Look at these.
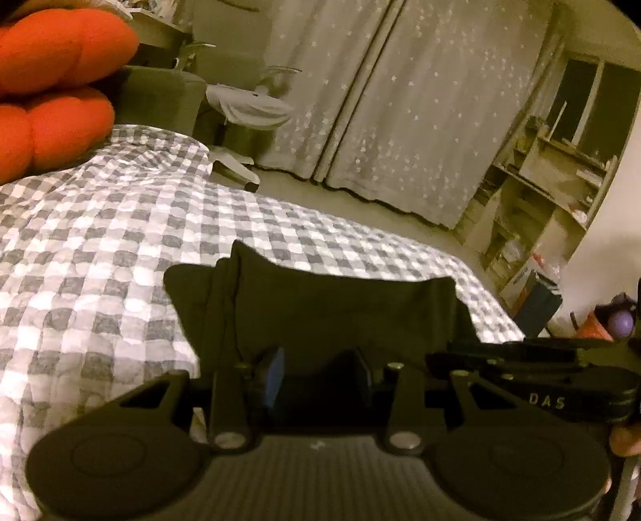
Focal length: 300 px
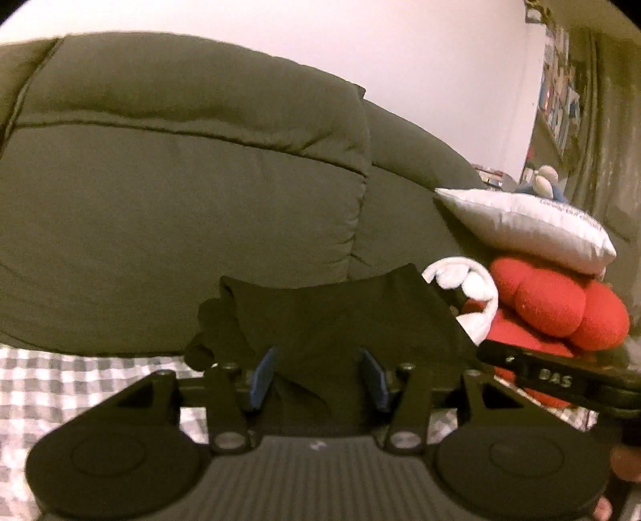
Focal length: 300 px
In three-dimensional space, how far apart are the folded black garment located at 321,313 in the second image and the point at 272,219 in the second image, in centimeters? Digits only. 17.5
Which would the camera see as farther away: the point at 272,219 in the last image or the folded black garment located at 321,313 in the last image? point at 272,219 in the last image
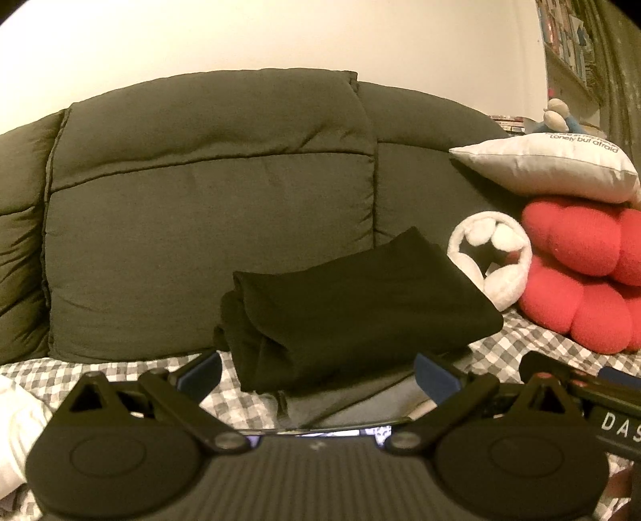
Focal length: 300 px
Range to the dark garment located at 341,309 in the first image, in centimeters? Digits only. 19.9
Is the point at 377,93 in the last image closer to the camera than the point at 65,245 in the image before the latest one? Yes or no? no
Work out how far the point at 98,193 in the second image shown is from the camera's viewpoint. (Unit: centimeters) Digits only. 26.2
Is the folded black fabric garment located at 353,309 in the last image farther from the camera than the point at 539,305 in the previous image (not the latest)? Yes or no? no
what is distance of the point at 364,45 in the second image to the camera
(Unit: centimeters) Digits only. 52.8
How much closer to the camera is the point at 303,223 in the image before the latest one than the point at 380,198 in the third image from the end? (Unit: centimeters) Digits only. 151.0
